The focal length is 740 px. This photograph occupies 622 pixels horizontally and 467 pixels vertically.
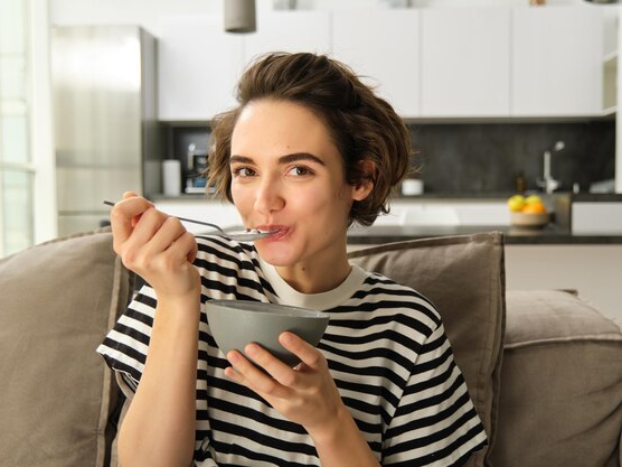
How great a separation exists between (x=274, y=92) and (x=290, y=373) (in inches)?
19.7

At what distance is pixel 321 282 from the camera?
1220mm

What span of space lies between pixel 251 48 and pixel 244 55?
0.24 feet

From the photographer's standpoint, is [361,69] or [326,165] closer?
[326,165]

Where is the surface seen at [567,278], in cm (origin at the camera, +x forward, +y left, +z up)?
(306, -108, -19)

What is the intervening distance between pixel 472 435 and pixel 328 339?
275 millimetres

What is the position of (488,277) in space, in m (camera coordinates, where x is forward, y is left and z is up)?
(1.34, -0.32, -0.08)

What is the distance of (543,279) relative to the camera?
3074 mm

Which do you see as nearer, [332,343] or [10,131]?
[332,343]

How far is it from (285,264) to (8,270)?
0.60 meters

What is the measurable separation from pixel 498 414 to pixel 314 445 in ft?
1.34

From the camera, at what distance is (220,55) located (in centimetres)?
551

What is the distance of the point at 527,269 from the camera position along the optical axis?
308 cm

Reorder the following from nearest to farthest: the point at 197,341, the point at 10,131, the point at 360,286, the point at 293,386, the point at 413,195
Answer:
the point at 293,386, the point at 197,341, the point at 360,286, the point at 10,131, the point at 413,195

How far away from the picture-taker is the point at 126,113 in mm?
5314

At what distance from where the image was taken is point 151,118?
552cm

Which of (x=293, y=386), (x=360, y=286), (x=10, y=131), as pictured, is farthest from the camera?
(x=10, y=131)

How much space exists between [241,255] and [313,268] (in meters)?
0.13

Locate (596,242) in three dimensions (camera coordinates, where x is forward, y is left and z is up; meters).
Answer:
(2.89, -1.13, -0.04)

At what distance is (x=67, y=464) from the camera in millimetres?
1262

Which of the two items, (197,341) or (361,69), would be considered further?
(361,69)

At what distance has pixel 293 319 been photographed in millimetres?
758

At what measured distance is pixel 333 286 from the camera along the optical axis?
1239 millimetres
